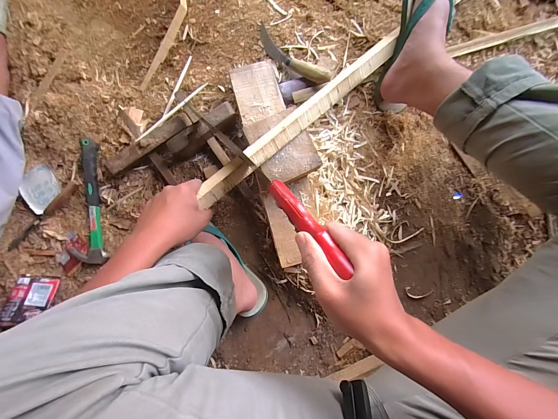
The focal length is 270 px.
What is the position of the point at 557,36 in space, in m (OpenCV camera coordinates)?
(0.642, -0.398, 0.619)

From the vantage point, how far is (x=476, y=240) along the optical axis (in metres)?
0.591

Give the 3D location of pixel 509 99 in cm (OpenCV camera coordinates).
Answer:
(31.8, -15.1, 37.1)

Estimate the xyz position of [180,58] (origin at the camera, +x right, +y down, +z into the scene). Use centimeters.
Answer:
(-21.5, -32.9, 58.5)

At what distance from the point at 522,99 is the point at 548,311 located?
10.64 inches

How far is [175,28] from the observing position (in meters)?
0.576

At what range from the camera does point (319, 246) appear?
256 mm

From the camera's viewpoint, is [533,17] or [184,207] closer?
[184,207]

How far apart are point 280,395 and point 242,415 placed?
7.5 centimetres

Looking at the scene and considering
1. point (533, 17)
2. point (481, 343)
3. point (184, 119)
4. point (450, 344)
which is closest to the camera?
point (450, 344)

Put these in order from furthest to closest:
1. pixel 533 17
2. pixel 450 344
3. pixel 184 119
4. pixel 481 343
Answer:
1. pixel 533 17
2. pixel 184 119
3. pixel 481 343
4. pixel 450 344

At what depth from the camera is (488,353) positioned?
31.4cm

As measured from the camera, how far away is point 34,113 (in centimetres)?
57.5

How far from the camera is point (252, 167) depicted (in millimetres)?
437

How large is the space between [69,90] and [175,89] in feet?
0.739

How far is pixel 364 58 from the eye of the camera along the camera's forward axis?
49.0 centimetres

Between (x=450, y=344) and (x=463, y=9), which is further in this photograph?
(x=463, y=9)

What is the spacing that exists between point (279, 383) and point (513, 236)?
23.77 inches

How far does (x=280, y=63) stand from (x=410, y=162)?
357mm

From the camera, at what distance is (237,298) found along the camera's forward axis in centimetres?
46.6

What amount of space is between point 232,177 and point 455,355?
1.146 feet

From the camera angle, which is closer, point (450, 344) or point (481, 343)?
point (450, 344)

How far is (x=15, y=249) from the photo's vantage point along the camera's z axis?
589mm
